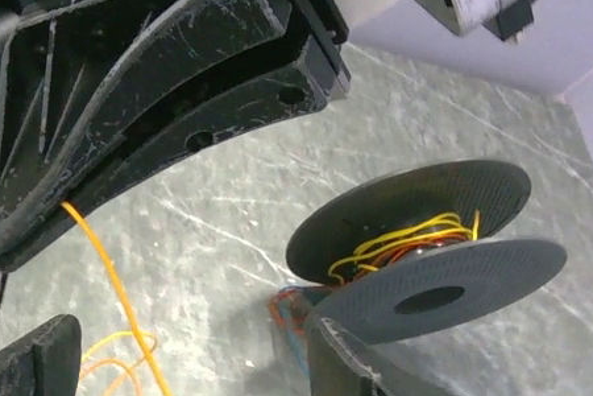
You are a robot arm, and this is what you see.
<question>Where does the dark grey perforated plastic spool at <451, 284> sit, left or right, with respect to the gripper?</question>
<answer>right</answer>
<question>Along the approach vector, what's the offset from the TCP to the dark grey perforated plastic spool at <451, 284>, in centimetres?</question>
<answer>approx. 17.1 cm</answer>
